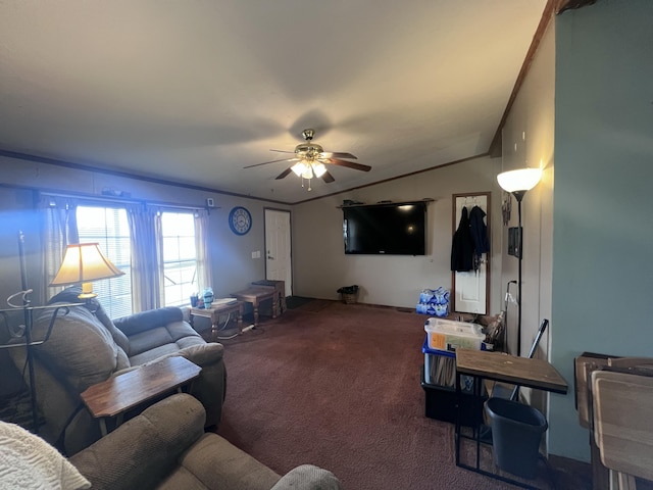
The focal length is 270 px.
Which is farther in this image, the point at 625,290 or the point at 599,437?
the point at 625,290

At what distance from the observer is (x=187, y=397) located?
52.1 inches

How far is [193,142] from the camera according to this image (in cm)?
254

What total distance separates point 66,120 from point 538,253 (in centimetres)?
344

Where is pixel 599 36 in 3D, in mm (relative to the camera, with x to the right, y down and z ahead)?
(1408, -1076, 1372)

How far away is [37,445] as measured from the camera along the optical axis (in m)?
0.74

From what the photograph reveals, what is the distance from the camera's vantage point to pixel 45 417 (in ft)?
4.68

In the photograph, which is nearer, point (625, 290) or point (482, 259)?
point (625, 290)

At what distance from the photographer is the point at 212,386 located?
1852mm

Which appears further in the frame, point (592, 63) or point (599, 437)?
point (592, 63)

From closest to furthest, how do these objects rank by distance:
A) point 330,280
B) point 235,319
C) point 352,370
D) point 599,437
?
1. point 599,437
2. point 352,370
3. point 235,319
4. point 330,280

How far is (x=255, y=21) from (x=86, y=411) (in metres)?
2.23

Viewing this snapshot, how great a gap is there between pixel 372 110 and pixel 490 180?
119 inches

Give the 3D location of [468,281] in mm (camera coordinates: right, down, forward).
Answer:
(2425, 617, 4531)

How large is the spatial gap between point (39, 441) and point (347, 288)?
4.83 m

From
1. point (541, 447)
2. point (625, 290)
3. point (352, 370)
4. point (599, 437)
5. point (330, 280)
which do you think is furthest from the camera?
point (330, 280)

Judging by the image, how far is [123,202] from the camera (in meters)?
3.01

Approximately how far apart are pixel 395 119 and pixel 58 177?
3.27 metres

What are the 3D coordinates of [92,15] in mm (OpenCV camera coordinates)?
(-1024, -1002, 1163)

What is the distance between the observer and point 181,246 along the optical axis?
3.74m

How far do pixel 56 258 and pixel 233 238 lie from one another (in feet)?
7.40

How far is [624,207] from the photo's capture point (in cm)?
135

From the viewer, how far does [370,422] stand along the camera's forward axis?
2002 millimetres
